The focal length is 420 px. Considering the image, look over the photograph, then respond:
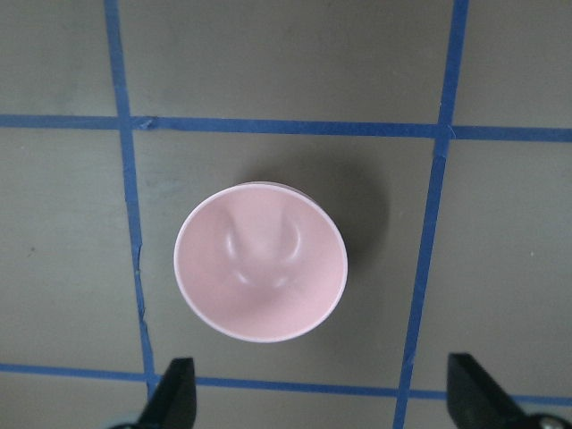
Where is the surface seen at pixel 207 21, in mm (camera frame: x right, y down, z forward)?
(-54, -133, 283)

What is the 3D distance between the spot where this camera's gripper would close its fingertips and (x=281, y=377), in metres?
0.240

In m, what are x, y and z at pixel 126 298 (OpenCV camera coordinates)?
(-0.141, 0.073, 0.363)

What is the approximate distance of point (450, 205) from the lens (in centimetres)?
31.6

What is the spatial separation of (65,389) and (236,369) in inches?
6.79

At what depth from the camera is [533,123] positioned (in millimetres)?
292

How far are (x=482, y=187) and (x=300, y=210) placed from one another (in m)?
0.137

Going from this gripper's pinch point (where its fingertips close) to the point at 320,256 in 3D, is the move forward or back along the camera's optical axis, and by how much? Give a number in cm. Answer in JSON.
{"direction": "forward", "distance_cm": 15.0}

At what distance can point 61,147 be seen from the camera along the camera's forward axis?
0.320 metres

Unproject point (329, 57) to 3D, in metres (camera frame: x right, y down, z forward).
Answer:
(0.029, -0.109, 0.286)

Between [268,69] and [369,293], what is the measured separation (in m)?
0.195

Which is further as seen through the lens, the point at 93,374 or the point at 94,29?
the point at 93,374

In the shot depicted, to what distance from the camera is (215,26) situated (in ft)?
0.932

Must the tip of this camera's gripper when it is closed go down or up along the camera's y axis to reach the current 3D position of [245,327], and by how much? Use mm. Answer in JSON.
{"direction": "down", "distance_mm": 25}

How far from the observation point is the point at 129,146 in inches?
12.46

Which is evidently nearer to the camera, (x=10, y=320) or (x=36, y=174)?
(x=36, y=174)

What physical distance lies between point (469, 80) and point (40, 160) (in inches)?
12.80

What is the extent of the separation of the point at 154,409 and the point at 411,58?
26.3 cm

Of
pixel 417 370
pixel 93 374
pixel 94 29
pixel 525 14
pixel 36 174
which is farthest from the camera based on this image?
pixel 93 374

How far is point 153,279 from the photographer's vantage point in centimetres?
35.5

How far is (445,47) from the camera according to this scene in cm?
27.9

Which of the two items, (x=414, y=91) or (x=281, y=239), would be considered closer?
(x=414, y=91)

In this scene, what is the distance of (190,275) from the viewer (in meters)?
0.300

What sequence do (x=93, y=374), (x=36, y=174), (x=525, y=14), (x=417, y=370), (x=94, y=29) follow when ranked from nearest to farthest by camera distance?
(x=525, y=14), (x=94, y=29), (x=36, y=174), (x=417, y=370), (x=93, y=374)

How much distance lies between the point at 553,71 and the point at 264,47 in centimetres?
19.7

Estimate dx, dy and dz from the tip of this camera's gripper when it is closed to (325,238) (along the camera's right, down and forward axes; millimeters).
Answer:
(15, -42, 135)

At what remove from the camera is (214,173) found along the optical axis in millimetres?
320
